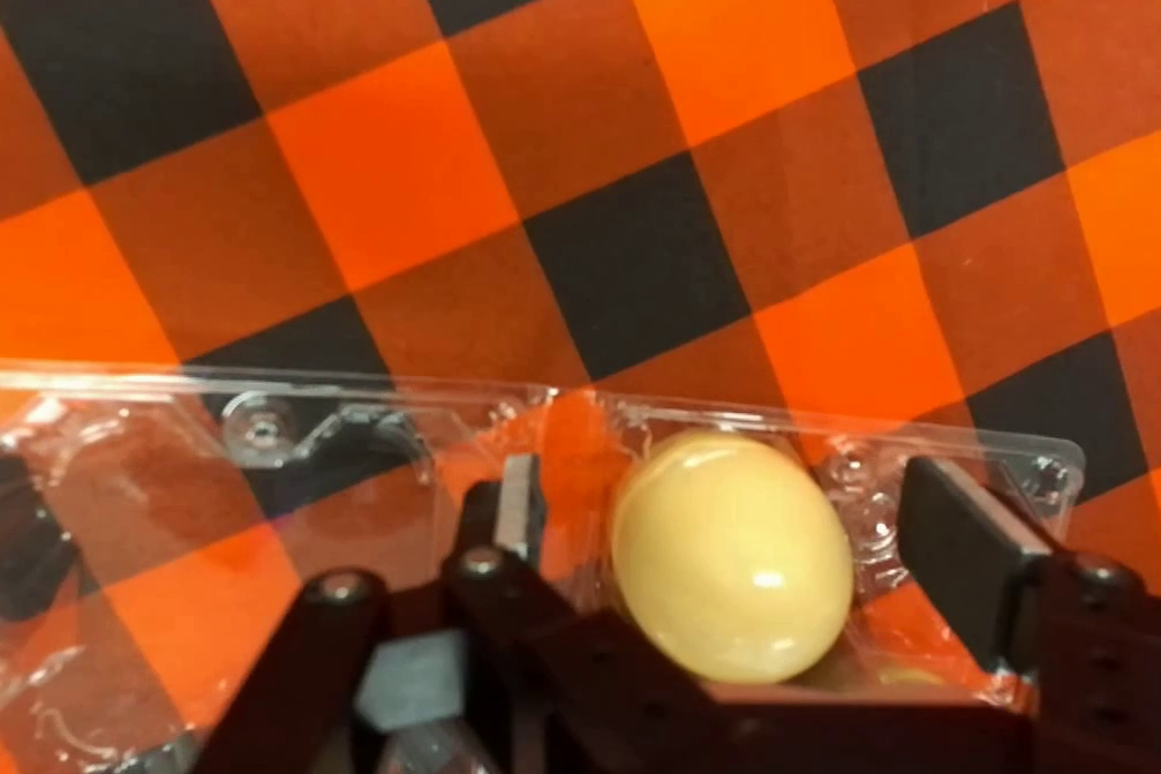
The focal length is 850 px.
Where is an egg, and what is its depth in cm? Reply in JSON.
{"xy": [729, 543], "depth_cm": 14.9}
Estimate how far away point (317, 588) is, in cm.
11.2
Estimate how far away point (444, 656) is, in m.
0.113
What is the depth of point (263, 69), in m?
0.176
